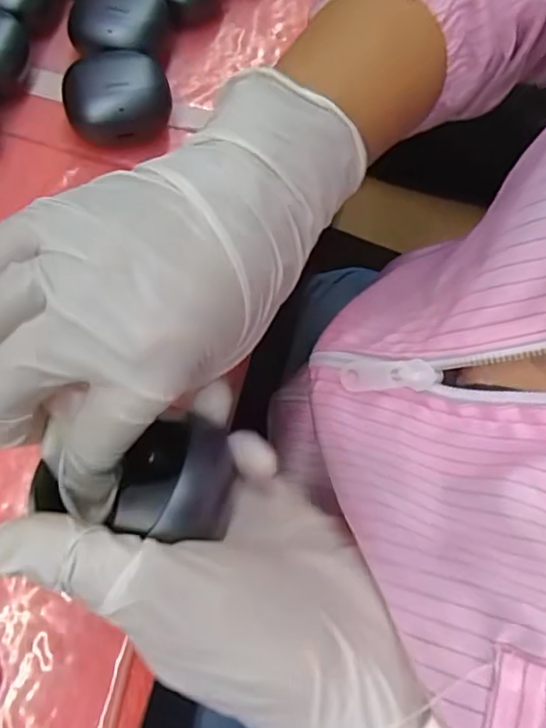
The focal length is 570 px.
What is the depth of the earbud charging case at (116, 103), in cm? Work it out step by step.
Endpoints: (62, 98), (171, 98)
Actual span ≈ 5.9 cm
Span in pixels = 171 - 62 = 109 px
Distance = focal length × actual span / span in pixels = 570 × 5.9 / 109 = 30.9 cm
